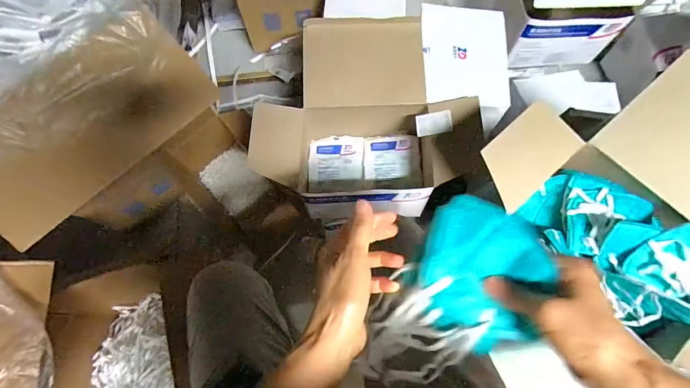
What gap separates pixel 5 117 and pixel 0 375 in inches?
14.53

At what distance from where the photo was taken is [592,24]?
861 millimetres

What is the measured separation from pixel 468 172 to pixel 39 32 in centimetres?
74.6

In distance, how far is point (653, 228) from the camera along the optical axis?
50.0cm

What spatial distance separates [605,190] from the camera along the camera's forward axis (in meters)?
0.563

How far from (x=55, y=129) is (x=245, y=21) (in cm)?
54.0

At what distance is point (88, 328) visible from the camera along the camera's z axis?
0.780 m

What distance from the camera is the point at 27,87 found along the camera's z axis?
54.2 cm

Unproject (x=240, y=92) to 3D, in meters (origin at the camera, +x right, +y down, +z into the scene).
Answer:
(-0.304, -0.295, 1.052)

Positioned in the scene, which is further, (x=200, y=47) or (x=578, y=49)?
(x=200, y=47)

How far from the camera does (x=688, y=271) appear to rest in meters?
0.495

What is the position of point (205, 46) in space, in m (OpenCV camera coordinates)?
(-0.407, -0.430, 1.052)

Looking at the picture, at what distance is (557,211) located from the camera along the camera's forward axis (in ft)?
1.941

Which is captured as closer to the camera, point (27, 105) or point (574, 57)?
point (27, 105)

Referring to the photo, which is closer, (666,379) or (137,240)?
(666,379)

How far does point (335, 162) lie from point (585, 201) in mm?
497

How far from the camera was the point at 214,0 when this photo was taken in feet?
3.403

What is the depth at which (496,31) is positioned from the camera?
2.667 ft

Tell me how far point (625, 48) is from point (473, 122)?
2.235 feet

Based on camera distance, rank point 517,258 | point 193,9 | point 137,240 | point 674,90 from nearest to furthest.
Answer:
point 517,258, point 674,90, point 137,240, point 193,9

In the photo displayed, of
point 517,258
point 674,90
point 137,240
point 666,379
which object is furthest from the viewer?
point 137,240

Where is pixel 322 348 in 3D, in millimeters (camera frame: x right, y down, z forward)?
(-18, 121, 283)

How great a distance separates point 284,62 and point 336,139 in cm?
33.7
